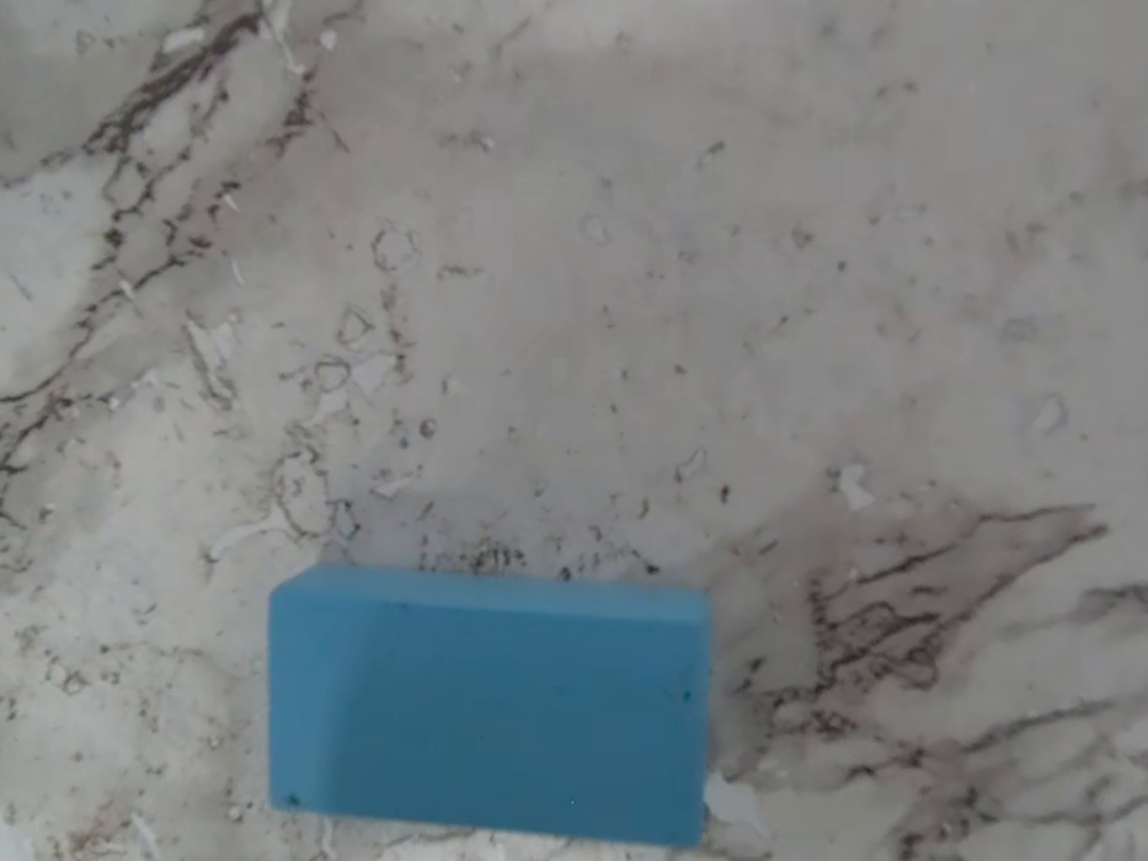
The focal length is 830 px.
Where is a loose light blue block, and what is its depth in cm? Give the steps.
Position in the image: (490, 706)
Opposite edges: (269, 690), (709, 719)
Apparent span = √((709 − 269)² + (719 − 690)²) = 441 px
True span ≈ 5.5 cm
Distance = focal length × true span / apparent span = 830 × 5.5 / 441 = 10.4 cm
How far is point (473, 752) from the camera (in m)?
0.101
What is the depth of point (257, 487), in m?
0.121
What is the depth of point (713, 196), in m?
0.111
